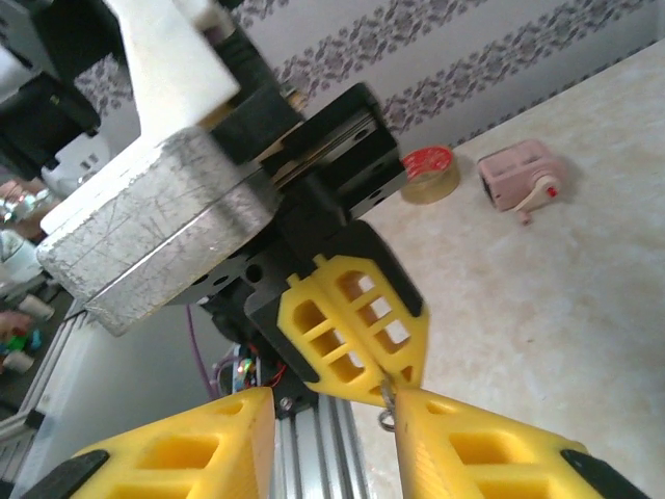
the red tape roll seen at (429, 172) distance from lens - 60.5 centimetres
farther-by point (318, 28) vs point (664, 343) - 26.3 centimetres
lens-to-point (334, 312) distance - 13.8 centimetres
point (112, 465) camera distance - 6.0 centimetres
point (593, 43) z distance from camera - 69.0 centimetres
